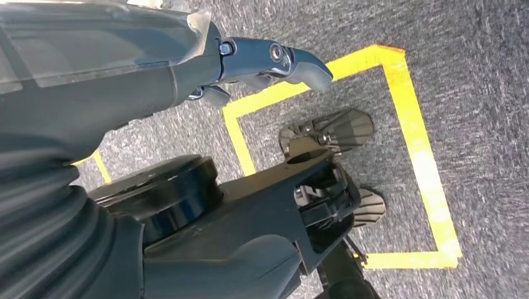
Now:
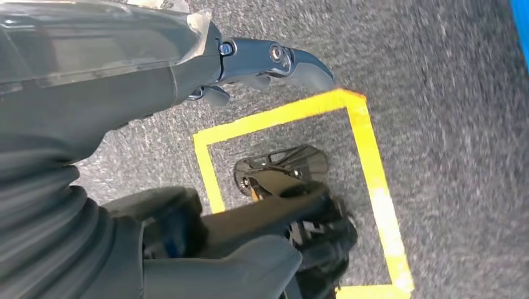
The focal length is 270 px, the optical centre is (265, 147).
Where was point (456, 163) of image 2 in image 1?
[518, 118]
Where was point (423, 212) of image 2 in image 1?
[474, 175]
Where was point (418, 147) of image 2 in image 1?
[468, 103]
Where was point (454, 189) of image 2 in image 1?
[514, 147]
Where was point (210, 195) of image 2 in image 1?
[244, 168]
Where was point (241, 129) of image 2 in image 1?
[269, 98]
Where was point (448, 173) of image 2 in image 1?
[507, 130]
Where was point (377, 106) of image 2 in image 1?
[418, 60]
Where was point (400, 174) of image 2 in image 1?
[447, 135]
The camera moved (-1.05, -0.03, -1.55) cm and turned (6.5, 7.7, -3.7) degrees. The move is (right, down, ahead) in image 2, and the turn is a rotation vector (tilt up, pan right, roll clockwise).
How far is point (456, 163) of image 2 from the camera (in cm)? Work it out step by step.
In image 1: (518, 118)
Lens distortion: small
Without the rotation = (518, 118) rotated by (-6.5, -7.7, 3.7) degrees = (457, 164)
Disparity in x = 457 - 456 = 1 px, too small to triangulate
Depth by eye ≈ 46.6 cm
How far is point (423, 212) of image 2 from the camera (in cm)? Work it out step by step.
In image 1: (474, 175)
Lens distortion: small
Without the rotation = (474, 175) rotated by (-6.5, -7.7, 3.7) degrees = (422, 214)
Disparity in y = 214 - 212 = 2 px, too small to triangulate
Depth by eye ≈ 49.8 cm
